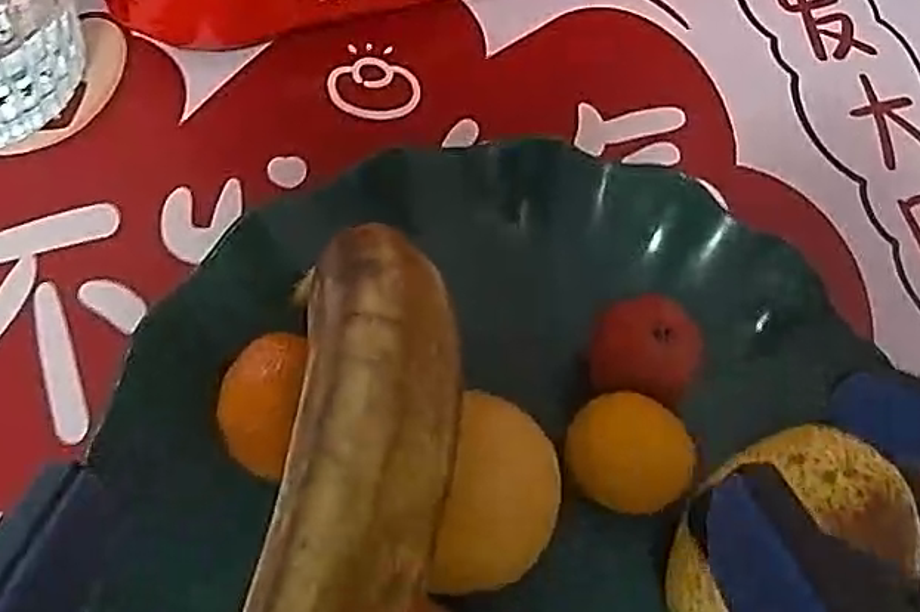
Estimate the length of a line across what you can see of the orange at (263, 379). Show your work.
Physical size ~ 3.5 cm
Edges: (242, 465), (275, 333)
Apparent size = sqrt((275 - 242)**2 + (465 - 333)**2) = 136 px
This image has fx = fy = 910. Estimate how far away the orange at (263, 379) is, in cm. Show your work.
Distance from the camera = focal length * physical size / apparent size = 910 * 3.5 / 136 = 23.4 cm
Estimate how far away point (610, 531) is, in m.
0.244
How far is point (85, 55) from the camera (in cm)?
32.5
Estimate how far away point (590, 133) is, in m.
0.326
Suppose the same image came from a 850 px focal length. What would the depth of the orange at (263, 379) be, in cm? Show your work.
Distance from the camera = focal length * physical size / apparent size = 850 * 3.5 / 136 = 21.9 cm
